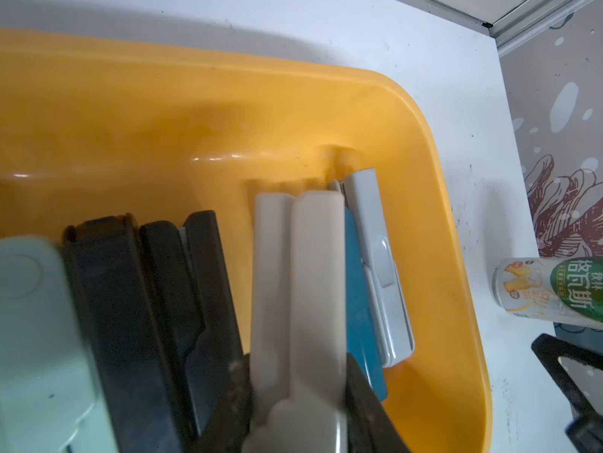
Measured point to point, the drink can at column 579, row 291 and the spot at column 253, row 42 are 0.364 m apart.
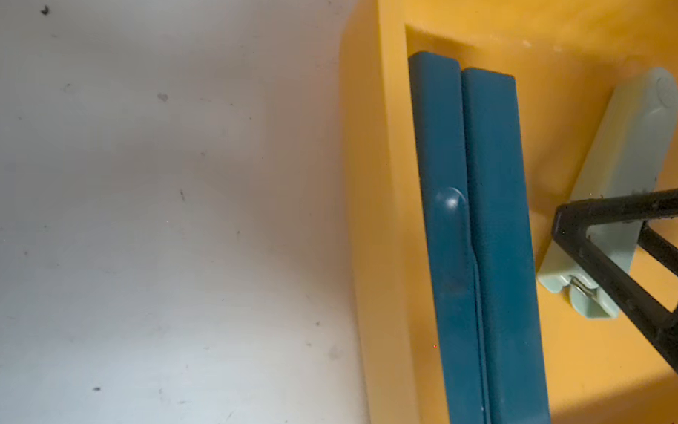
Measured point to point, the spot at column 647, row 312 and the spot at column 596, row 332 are 0.077 m apart.
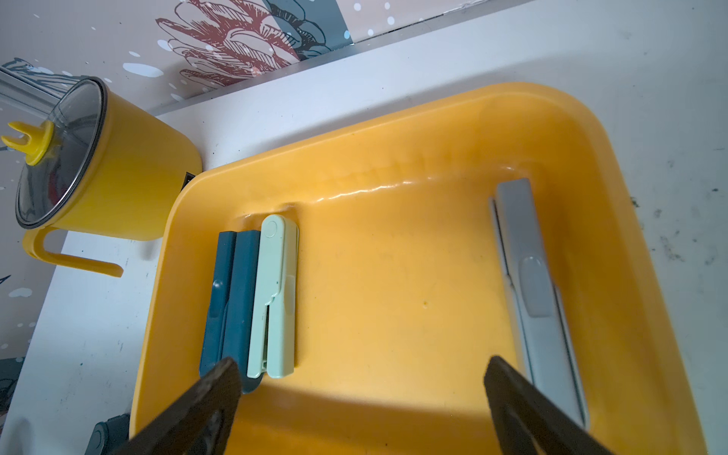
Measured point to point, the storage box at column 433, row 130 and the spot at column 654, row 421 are 0.179 m apart.
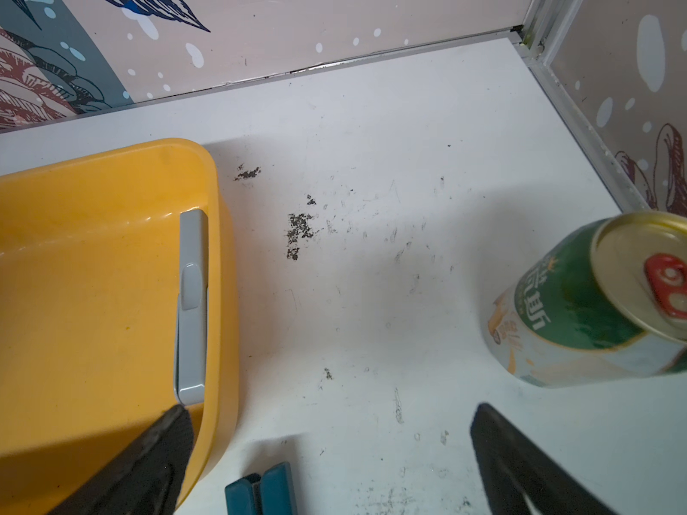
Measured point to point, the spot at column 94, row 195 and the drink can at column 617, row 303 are 0.369 m apart.
